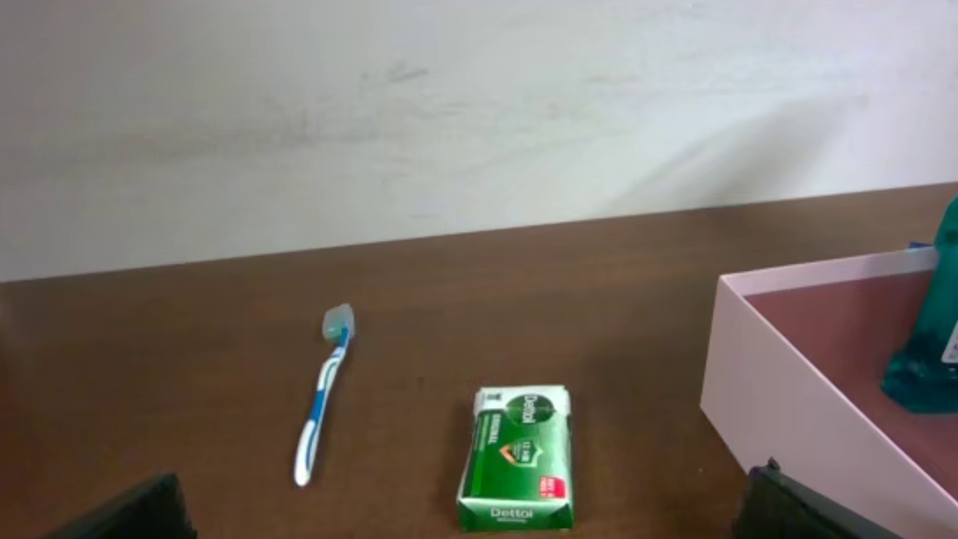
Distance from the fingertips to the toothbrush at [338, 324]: 38.4 cm.
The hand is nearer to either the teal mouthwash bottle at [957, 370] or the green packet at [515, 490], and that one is the green packet.
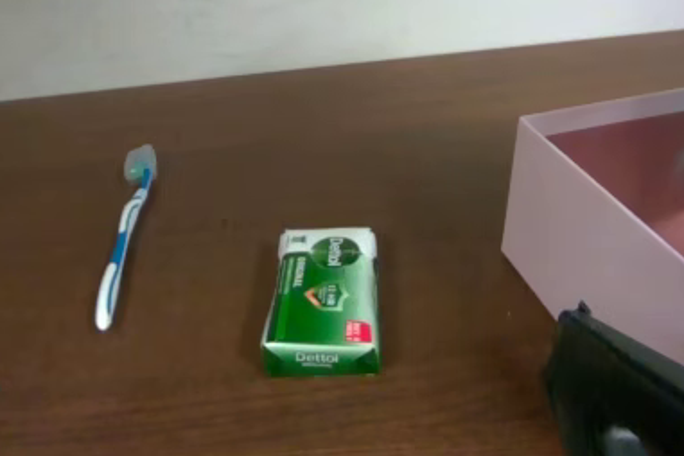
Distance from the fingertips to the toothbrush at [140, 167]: 38.1 cm.
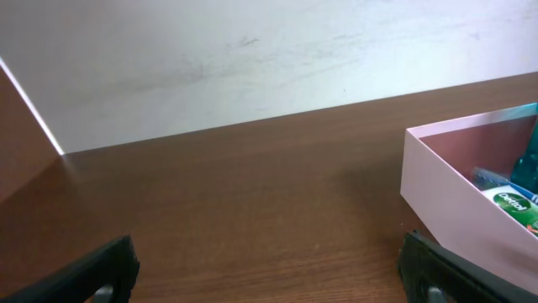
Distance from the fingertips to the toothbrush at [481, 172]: 34.1 cm.
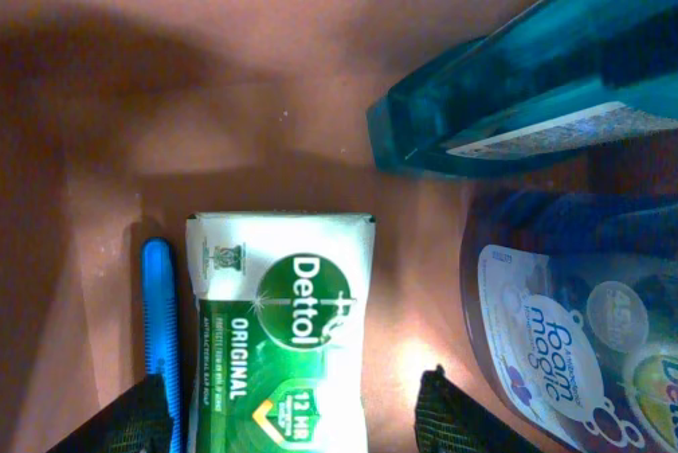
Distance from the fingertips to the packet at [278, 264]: 4.0 cm.
